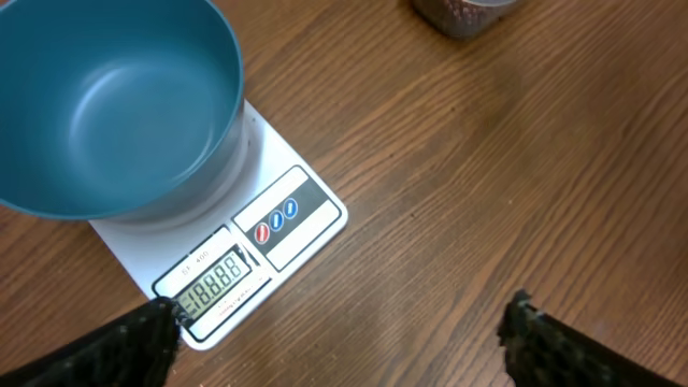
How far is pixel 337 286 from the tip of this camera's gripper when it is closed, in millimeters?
185

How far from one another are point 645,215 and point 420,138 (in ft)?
0.690

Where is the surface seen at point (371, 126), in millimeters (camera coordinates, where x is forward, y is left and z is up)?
(317, -23, 62)

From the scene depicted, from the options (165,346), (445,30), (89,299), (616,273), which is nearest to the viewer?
(165,346)

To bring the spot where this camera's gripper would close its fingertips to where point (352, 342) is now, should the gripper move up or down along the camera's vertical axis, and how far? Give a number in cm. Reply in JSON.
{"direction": "down", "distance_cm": 7.9}

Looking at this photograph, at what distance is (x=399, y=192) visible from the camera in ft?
0.986

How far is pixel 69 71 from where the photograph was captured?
25.0cm

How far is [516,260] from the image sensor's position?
0.949 feet

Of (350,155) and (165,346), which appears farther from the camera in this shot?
(350,155)

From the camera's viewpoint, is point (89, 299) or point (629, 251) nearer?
point (89, 299)

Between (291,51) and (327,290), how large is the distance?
0.225 meters

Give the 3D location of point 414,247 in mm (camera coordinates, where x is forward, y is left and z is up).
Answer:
(288, -57, -44)

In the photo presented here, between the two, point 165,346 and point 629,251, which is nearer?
point 165,346

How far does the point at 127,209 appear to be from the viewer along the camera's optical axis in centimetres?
18.3

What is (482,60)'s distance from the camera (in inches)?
13.52

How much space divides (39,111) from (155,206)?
0.128 m

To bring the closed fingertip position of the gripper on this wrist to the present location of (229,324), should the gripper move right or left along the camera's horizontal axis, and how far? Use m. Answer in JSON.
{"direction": "left", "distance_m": 0.082}

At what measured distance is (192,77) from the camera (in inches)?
10.80

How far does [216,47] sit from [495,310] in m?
0.290

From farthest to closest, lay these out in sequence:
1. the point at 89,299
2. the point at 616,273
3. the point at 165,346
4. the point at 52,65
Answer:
the point at 616,273, the point at 89,299, the point at 52,65, the point at 165,346

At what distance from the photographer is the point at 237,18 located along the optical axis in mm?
342

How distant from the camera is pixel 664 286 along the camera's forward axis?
29.0 centimetres

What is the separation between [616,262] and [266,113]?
0.330 m

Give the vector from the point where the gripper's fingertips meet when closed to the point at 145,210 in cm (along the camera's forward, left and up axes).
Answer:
(10.2, 11.3, 2.5)

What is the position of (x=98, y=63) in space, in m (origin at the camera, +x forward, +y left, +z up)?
(0.260, 0.186, 0.098)

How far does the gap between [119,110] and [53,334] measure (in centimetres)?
17.4

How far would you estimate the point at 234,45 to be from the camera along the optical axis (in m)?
0.213
